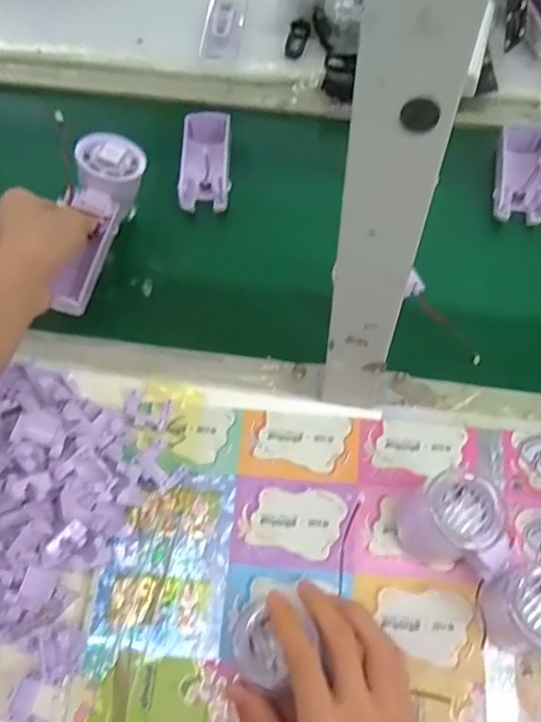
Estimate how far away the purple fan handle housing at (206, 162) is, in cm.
57.6
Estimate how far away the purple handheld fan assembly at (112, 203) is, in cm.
50.1
